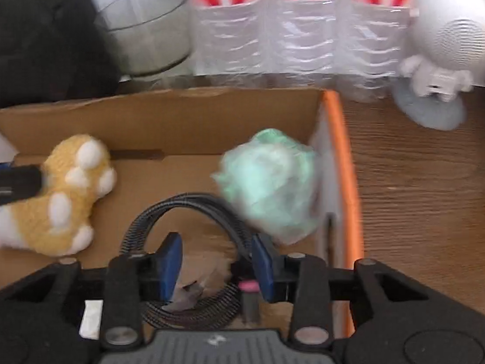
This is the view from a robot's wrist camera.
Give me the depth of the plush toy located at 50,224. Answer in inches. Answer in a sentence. Seen from the camera, the plush toy located at 50,224 lies at a depth of 8in.
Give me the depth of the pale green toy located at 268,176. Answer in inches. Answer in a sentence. Seen from the camera, the pale green toy located at 268,176 lies at a depth of 7in.
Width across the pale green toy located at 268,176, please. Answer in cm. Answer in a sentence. The width of the pale green toy located at 268,176 is 6cm.
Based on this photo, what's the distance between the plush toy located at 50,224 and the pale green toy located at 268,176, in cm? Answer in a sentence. The actual distance between the plush toy located at 50,224 and the pale green toy located at 268,176 is close to 15cm.
